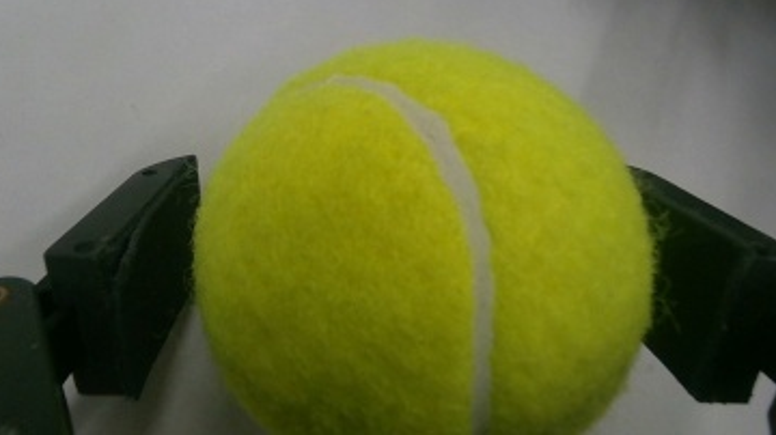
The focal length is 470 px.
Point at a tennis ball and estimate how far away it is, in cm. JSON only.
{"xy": [425, 246], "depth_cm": 4.2}
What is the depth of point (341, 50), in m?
0.135
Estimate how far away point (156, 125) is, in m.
0.112
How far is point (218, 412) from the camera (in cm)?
9.0
